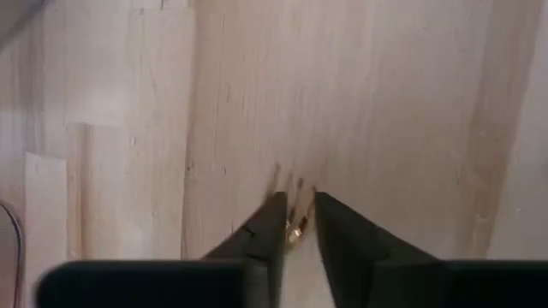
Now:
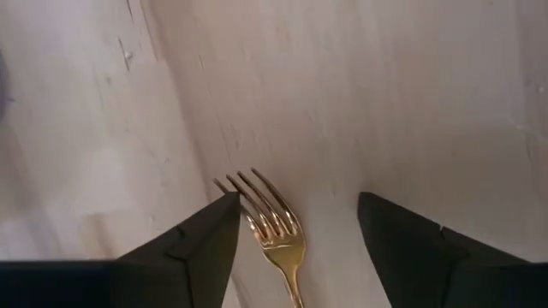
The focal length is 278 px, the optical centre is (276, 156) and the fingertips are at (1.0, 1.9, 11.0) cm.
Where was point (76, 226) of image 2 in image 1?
[65, 126]
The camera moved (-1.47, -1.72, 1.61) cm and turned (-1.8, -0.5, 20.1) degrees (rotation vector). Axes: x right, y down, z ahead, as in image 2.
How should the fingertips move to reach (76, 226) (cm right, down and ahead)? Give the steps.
In image 1: (65, 126)
Lens distortion: small
With the camera's turn undone = (65, 126) rotated by (1.8, 0.5, -20.1) degrees = (70, 191)
Shift in y = 191 − 226 = -35 px
Pixels from centre = 191 − 156 = 35 px
Depth = (focal length × move down − pixels from centre × move ahead) / shift = (278 × (-1.72) − 35 × 1.61) / (-35) = (-478.16 − 56.35) / (-35) = -534.51 / (-35) = 15.3 cm
Right of the camera = (x − centre x) × depth / focal length = (76 − 276) × 15.3 / 278 = -11.0 cm
Down from the camera = (y − centre y) × depth / focal length = (226 − 156) × 15.3 / 278 = 3.9 cm
Offset = (right, down, depth) − fingertips = (-11.0, 3.9, 15.3) − (1.0, 1.9, 11.0) = (-12.0, 2.0, 4.3) cm
Is that point where the fingertips would close? no
